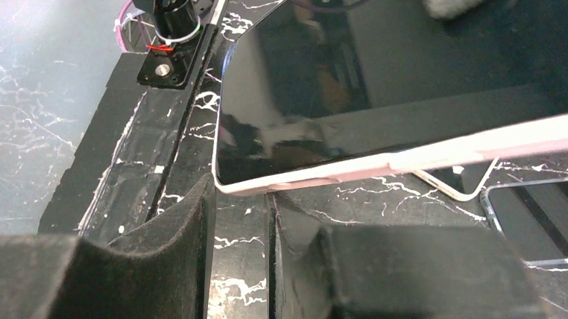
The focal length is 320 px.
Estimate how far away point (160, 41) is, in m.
0.463
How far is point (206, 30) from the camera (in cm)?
47.4
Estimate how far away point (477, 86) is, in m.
0.060
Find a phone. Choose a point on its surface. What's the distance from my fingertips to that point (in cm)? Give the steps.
Where the fingertips would meet: pixel (240, 181), depth ≈ 14.9 cm
Phone: pixel (528, 207), depth ≈ 30.5 cm
Ahead = object depth - fingertip depth = 30.5 - 14.9 = 15.6 cm
Right of the fingertips ≈ 26.6 cm
Down from the fingertips ≈ 4.4 cm
Straight-line distance = sqrt(ahead^2 + right^2 + down^2) = sqrt(15.6^2 + 26.6^2 + 4.4^2) = 31.1 cm
